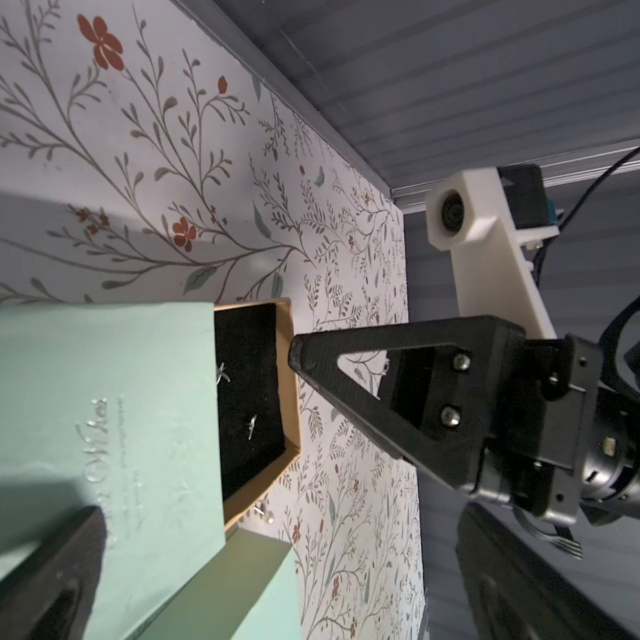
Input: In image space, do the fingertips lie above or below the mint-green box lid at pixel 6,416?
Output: below
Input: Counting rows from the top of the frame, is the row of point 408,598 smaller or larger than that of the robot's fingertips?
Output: larger
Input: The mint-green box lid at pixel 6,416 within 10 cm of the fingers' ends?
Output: yep
